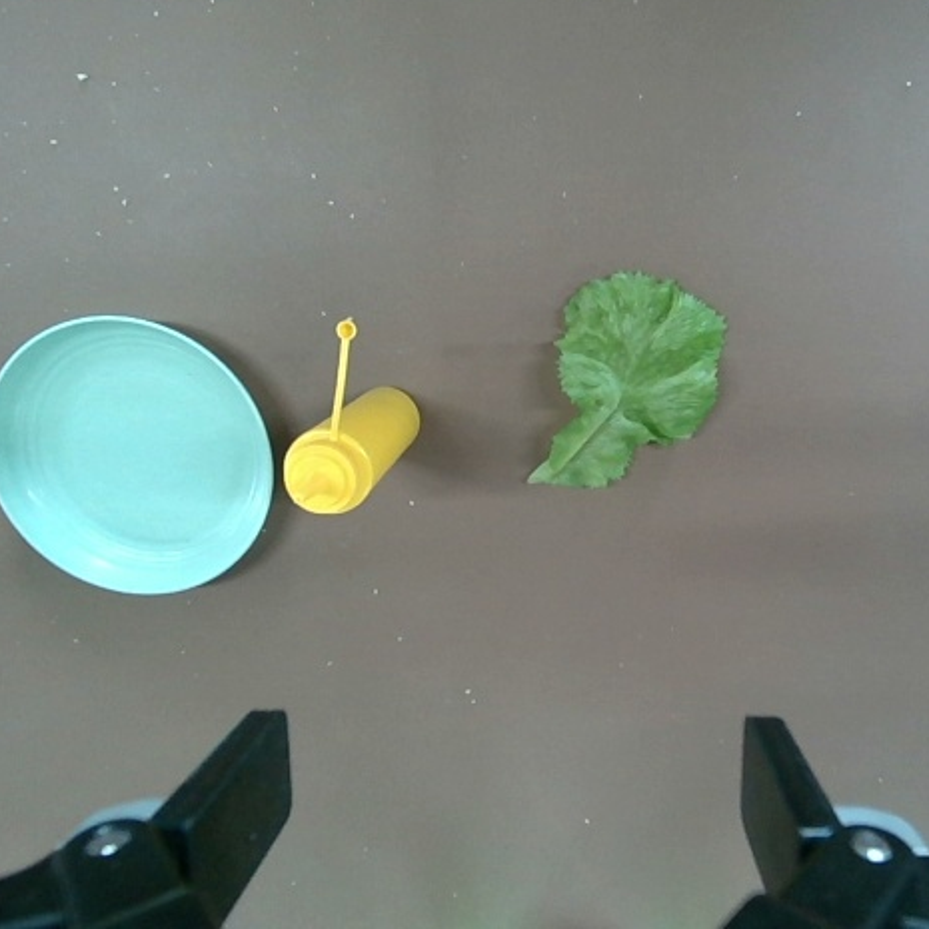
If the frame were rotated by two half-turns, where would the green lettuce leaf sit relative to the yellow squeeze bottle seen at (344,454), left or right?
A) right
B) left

A

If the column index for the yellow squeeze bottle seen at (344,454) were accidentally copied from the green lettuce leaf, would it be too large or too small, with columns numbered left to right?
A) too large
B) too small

A

